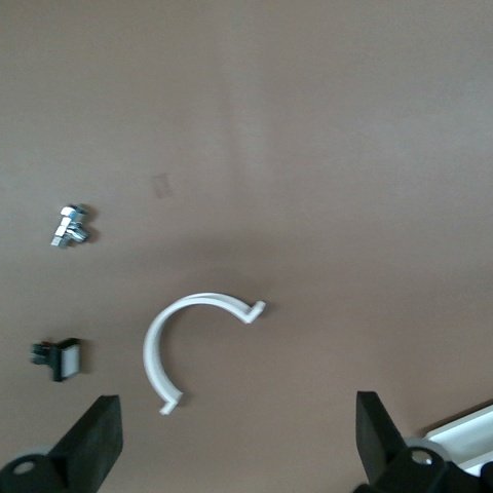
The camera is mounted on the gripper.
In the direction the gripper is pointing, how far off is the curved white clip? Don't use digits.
thirty-three centimetres
